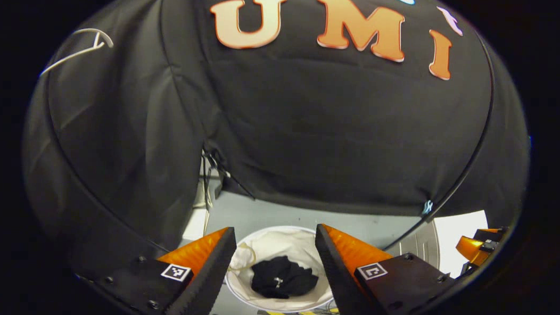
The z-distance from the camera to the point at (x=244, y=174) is one hundred two centimetres.
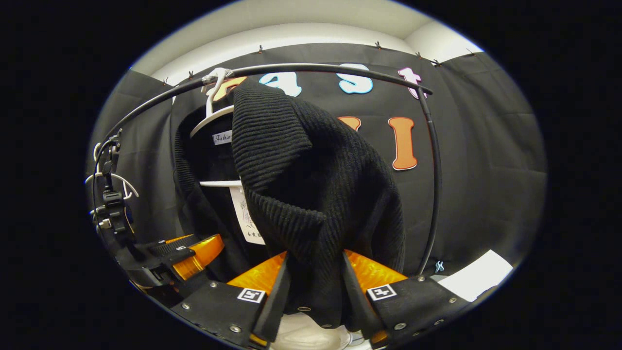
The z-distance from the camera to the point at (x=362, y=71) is twenty-one centimetres.
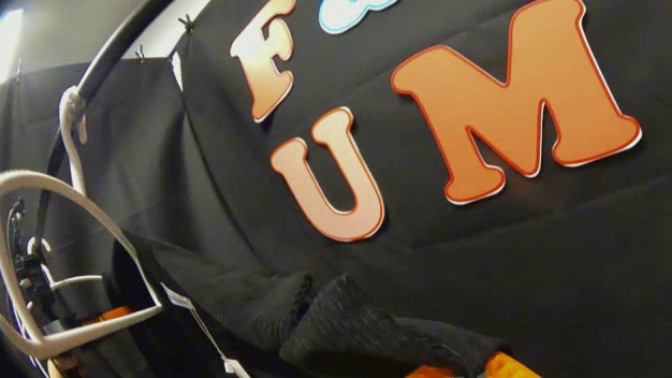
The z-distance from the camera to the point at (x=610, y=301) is forty-six centimetres.
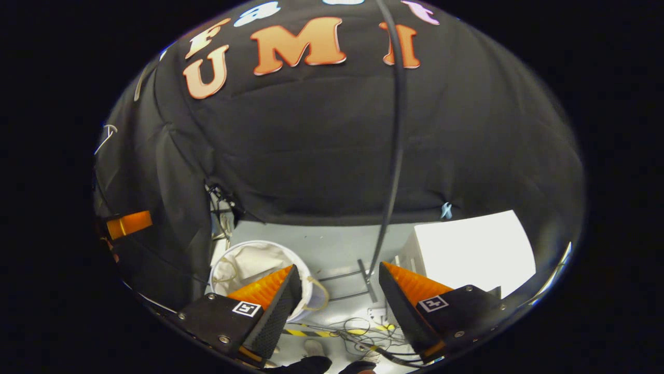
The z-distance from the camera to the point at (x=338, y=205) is one hundred eight centimetres.
